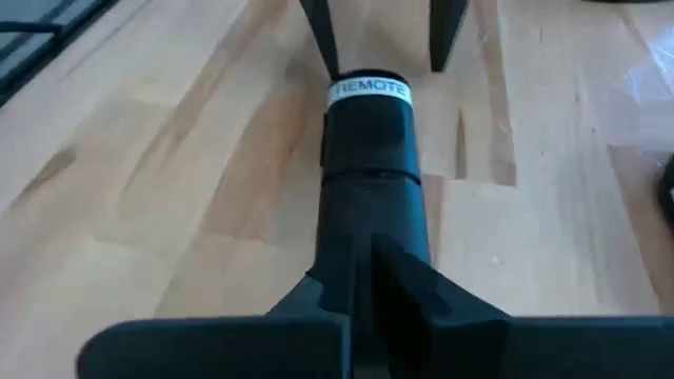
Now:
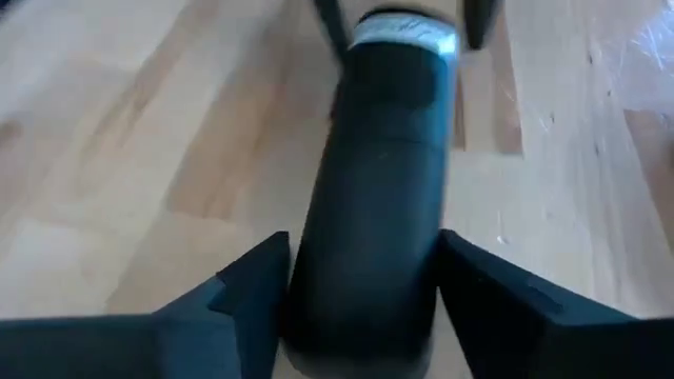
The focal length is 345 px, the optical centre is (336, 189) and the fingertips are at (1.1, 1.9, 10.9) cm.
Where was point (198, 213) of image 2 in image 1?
[231, 234]
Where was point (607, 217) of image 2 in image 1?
[591, 240]
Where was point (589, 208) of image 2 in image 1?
[575, 233]
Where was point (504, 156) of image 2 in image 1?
[500, 187]
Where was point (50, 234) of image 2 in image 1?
[104, 250]
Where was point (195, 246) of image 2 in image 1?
[229, 264]
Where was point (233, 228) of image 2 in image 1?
[262, 248]
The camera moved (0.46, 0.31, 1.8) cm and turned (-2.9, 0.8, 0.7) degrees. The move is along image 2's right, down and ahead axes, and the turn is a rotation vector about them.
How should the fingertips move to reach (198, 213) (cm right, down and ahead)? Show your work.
Match in image 1: (231, 234)
Lens distortion: small
With the camera's turn undone = (231, 234) rotated by (2.9, -0.8, -0.7) degrees = (227, 218)
Parallax in x = 227 − 198 = 29 px
Pixels from centre = 227 − 336 = -109 px
Depth = (focal length × move right − pixels from centre × move ahead) / parallax = (345 × 0.46 − (-109) × 1.8) / 29 = (158.7 − (-196.2)) / 29 = 354.9 / 29 = 12.2 cm
Right of the camera = (x − centre x) × depth / focal length = (198 − 336) × 12.2 / 345 = -4.9 cm
Down from the camera = (y − centre y) × depth / focal length = (213 − 189) × 12.2 / 345 = 0.8 cm
From the fingertips = (right, down, depth) − fingertips = (-4.9, 0.8, 12.2) − (1.1, 1.9, 10.9) = (-6.0, -1.1, 1.3) cm
Is that point where the fingertips would close? no
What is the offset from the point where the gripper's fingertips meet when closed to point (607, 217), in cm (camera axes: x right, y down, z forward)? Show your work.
Match in image 1: (591, 240)
Lens distortion: small
With the camera's turn undone = (591, 240) rotated by (2.9, -0.8, -0.7) degrees = (583, 219)
Parallax in x = 583 − 607 = -24 px
Pixels from centre = 583 − 336 = 247 px
Depth = (focal length × move right − pixels from centre × move ahead) / parallax = (345 × 0.46 − 247 × 1.8) / (-24) = (158.7 − 444.6) / (-24) = -285.9 / (-24) = 11.9 cm
Right of the camera ≈ 9.5 cm
Down from the camera ≈ 1.0 cm
From the fingertips = (right, down, depth) − fingertips = (9.5, 1.0, 11.9) − (1.1, 1.9, 10.9) = (8.4, -0.9, 1.0) cm
Is that point where the fingertips would close? no
